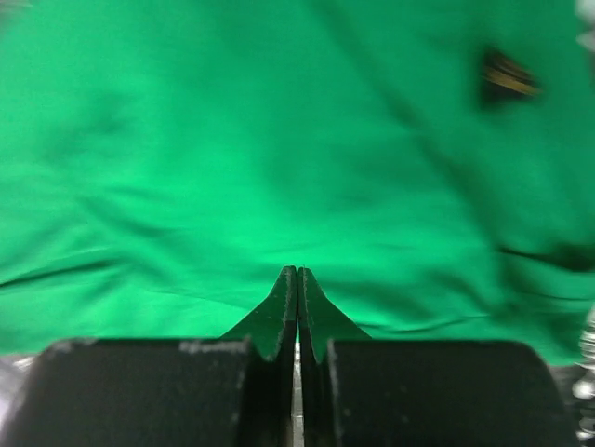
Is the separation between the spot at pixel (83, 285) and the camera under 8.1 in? no
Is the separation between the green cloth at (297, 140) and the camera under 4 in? no
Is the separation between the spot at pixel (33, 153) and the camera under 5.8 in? no
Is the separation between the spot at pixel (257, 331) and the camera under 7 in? yes
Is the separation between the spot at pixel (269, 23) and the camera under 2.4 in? no
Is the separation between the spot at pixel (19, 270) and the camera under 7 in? no
